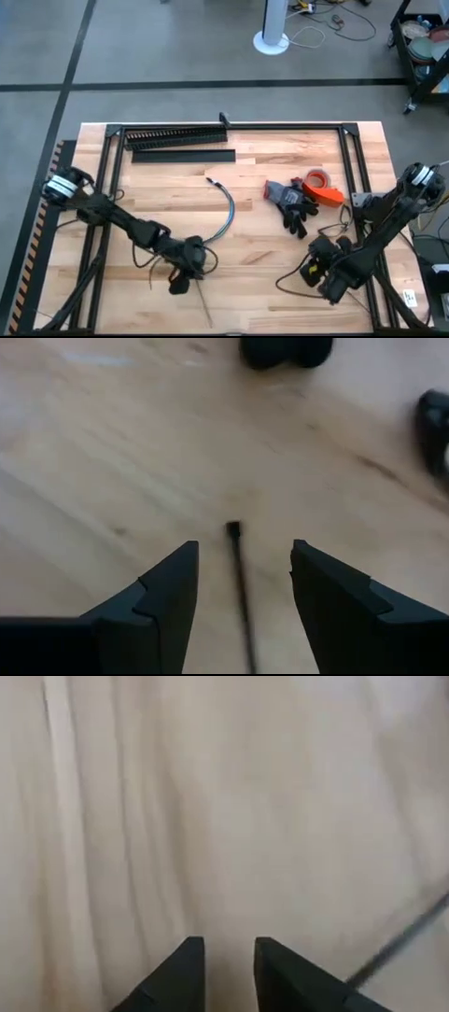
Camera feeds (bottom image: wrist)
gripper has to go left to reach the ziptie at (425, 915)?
No.
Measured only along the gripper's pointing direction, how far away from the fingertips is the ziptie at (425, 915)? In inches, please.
Still 1.9 inches.
